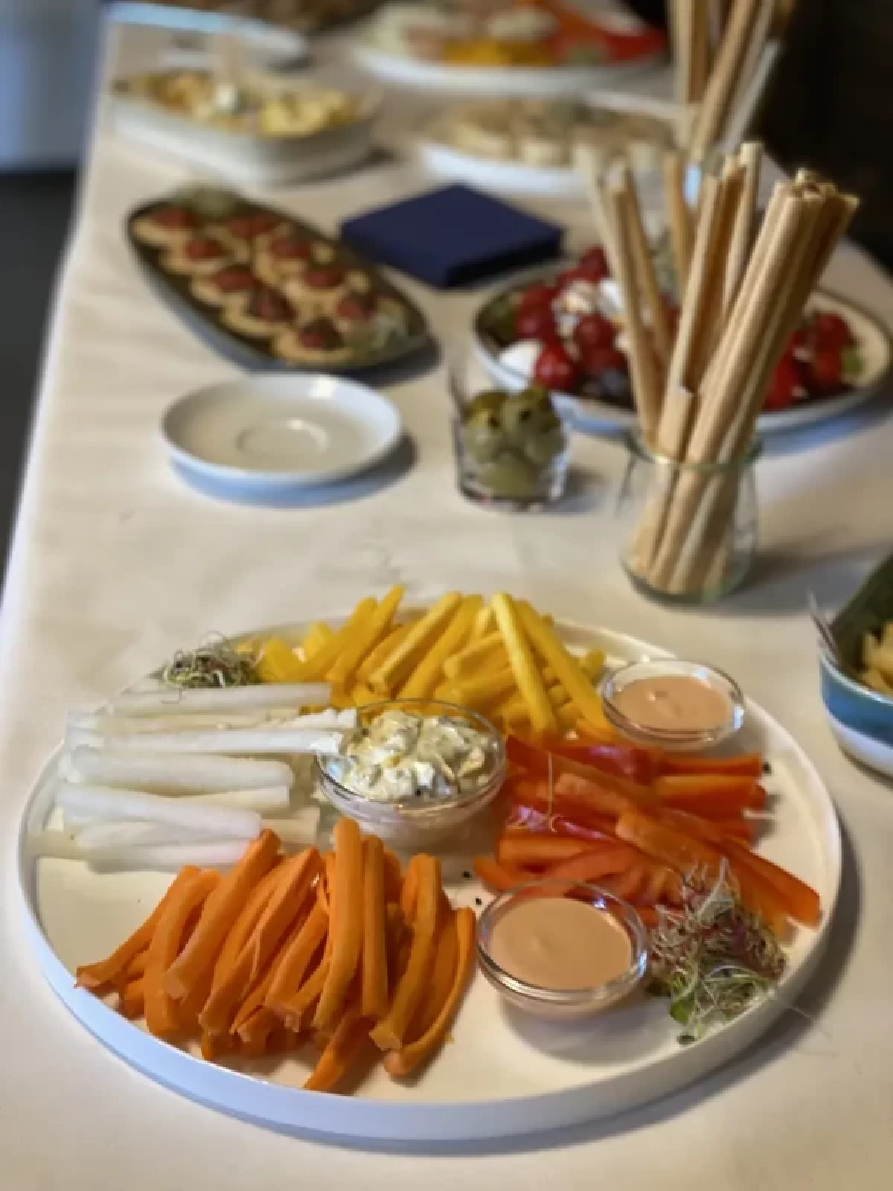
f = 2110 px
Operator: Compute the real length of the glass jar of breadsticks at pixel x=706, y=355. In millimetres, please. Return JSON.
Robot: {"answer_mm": 237}
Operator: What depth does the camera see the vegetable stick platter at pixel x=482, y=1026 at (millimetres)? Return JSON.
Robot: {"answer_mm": 886}
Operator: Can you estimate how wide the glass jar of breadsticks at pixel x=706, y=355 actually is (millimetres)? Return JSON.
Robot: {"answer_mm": 75}
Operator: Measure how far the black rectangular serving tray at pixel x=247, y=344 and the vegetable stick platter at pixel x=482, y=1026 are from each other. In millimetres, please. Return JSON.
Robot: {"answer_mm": 632}
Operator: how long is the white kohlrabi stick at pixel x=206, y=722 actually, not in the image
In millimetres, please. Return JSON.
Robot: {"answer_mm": 135}
